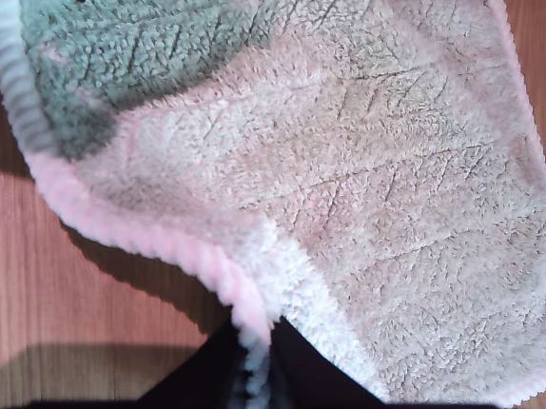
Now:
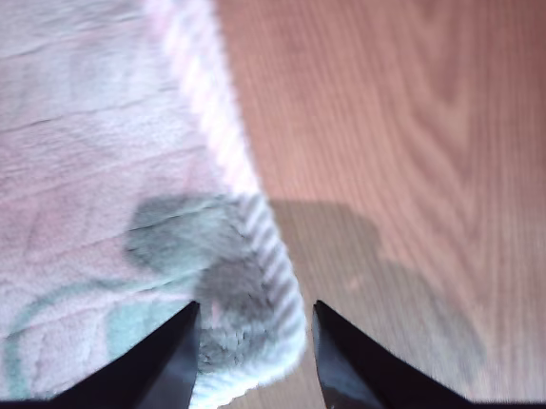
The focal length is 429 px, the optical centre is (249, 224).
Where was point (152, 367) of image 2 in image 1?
on the gripper
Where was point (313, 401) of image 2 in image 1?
out of view
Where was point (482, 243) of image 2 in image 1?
out of view
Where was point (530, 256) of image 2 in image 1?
out of view
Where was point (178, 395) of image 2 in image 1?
on the gripper
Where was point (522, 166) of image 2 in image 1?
out of view
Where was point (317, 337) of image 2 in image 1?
on the gripper
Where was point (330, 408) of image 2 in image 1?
on the gripper
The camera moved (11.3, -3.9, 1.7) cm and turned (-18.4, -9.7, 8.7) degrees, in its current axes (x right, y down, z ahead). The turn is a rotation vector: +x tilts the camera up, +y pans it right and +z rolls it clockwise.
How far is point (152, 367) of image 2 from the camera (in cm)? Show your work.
Match in image 1: it moves with the camera, so can't triangulate
Depth by eye: about 9.0 cm
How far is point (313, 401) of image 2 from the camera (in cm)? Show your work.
Match in image 1: out of view, so can't triangulate
Depth by eye: about 18.4 cm
